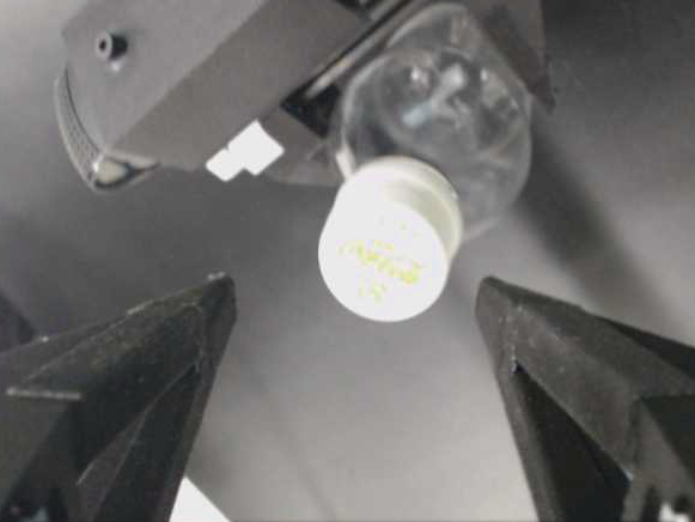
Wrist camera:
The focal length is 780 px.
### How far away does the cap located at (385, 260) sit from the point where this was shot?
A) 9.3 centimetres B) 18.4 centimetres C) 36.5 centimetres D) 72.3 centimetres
B

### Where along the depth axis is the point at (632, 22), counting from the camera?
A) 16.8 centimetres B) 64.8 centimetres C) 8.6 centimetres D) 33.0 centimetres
D

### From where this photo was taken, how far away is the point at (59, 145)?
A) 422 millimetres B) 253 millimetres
A

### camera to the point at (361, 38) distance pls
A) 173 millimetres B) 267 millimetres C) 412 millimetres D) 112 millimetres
B

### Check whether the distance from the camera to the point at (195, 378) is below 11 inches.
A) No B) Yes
B

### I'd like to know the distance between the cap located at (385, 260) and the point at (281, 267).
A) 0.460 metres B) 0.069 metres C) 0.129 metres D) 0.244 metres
D

